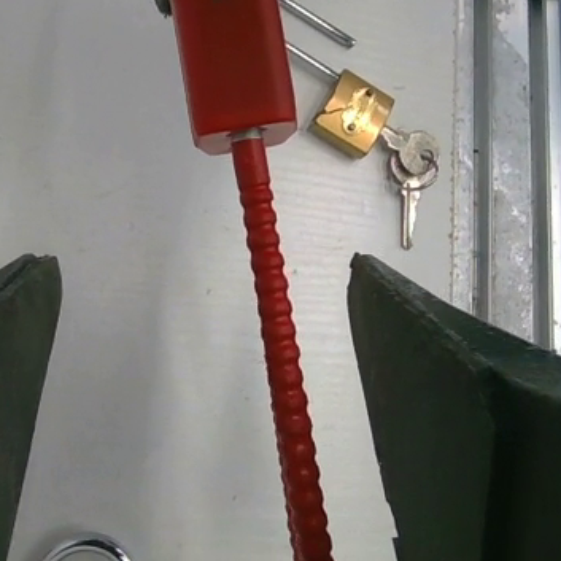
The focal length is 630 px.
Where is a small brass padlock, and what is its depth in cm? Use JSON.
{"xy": [353, 116], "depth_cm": 26.0}
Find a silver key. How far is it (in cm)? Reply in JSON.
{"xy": [410, 183], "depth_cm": 26.5}
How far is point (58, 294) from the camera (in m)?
0.15
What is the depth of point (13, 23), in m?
0.25
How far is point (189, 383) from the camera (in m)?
0.24
